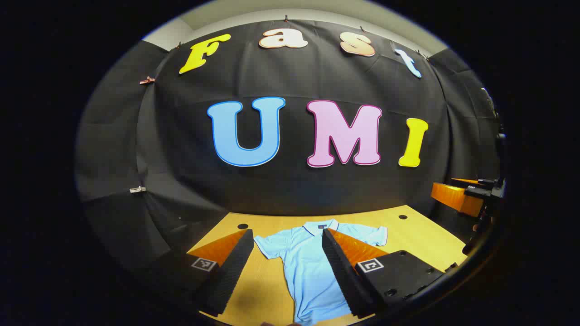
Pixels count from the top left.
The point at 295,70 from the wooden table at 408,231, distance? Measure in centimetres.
97.1 centimetres
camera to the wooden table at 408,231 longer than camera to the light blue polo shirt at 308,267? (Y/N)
Y
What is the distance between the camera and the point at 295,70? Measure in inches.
20.2 inches
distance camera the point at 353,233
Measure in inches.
21.0 inches
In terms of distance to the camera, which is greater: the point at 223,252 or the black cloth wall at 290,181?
the black cloth wall at 290,181
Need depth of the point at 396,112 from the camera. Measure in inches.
21.4 inches
